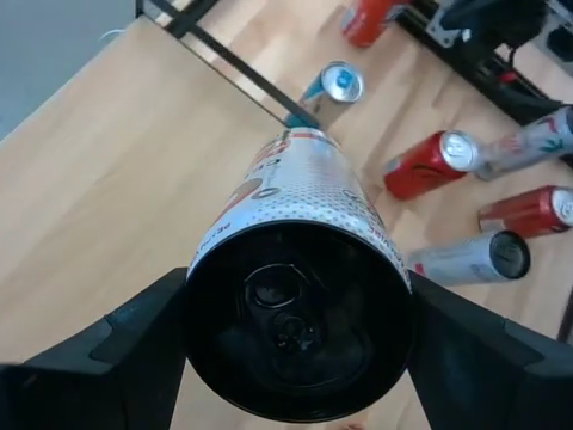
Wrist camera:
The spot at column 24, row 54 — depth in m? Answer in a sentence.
I'd estimate 1.227 meters.
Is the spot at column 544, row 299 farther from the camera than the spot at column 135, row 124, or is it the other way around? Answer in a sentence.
It would be the spot at column 544, row 299.
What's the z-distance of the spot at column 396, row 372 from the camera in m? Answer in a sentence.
I'd say 0.091 meters.
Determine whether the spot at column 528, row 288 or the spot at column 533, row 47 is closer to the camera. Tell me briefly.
The spot at column 528, row 288, I think.
